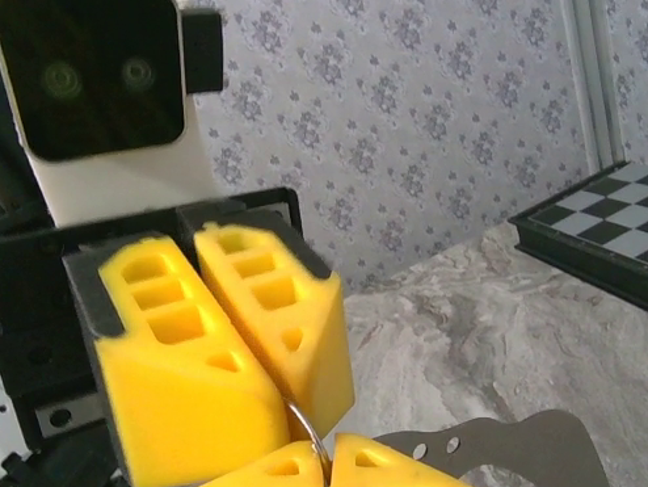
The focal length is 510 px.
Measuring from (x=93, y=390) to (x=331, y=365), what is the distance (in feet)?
0.29

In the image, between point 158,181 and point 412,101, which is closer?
point 158,181

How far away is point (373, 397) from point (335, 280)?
1.420 feet

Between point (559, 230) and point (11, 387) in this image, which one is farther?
point (559, 230)

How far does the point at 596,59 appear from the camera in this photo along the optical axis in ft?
2.42

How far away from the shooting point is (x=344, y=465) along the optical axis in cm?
7.7

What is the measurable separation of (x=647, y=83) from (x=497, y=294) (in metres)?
0.37

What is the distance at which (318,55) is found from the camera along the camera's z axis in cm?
67.4

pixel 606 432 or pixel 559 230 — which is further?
pixel 559 230

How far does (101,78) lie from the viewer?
0.426 feet

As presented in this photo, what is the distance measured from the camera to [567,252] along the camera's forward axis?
567mm

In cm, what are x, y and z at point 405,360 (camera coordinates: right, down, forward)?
(8.9, 12.8, 55.4)

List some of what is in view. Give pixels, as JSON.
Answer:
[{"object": "keyring", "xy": [308, 428]}]

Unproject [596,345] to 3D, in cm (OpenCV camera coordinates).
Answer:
(25.1, 9.5, 46.8)

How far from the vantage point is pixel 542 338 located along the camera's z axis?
0.50 m

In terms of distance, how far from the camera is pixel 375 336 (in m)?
0.61

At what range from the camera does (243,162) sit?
2.269 ft

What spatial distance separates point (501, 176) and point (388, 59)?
0.25m
